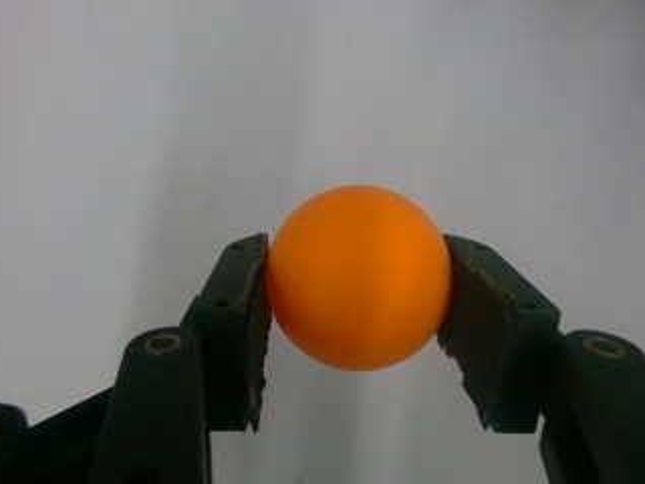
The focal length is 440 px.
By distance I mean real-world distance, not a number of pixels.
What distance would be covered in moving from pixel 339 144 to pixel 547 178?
3.43 inches

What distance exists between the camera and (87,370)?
0.662 feet

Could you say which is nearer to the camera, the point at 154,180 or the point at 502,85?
the point at 502,85

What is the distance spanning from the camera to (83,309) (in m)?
0.207

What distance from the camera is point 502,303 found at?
6.9 centimetres

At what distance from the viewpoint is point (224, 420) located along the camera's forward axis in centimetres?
7.2

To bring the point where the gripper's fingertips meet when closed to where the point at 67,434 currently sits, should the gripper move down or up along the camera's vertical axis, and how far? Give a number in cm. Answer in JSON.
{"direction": "down", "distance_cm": 1.9}

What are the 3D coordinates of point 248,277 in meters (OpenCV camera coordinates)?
(-0.013, 0.006, 0.079)

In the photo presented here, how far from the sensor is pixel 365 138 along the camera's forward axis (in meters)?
0.194

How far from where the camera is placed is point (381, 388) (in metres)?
0.176

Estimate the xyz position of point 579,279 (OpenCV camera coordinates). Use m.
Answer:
(0.099, 0.014, 0.169)

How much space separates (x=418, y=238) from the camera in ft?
0.259

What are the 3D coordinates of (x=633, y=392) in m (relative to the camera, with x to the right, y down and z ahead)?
(0.040, 0.019, 0.056)

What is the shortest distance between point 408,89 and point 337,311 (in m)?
0.148

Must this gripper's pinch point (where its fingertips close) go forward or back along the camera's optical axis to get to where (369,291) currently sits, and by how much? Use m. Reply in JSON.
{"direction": "back", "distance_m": 0.040}

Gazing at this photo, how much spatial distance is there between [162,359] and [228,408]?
15mm

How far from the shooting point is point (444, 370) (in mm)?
173

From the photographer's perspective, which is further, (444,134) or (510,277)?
(444,134)

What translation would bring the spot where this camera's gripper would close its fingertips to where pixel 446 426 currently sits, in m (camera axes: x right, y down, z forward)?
(0.040, 0.064, 0.056)

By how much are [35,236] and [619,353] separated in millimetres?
245

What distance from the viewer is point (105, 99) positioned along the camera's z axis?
223 millimetres

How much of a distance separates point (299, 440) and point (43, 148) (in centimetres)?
19.5

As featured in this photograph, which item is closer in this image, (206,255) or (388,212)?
(388,212)

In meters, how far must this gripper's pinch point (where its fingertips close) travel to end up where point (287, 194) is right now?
0.091

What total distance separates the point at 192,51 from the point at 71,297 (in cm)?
13.5

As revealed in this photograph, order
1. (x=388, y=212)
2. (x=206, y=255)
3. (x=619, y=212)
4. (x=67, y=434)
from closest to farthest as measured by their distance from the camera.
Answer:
(x=67, y=434) → (x=388, y=212) → (x=619, y=212) → (x=206, y=255)

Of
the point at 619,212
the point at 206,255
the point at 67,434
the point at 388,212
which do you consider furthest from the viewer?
the point at 206,255
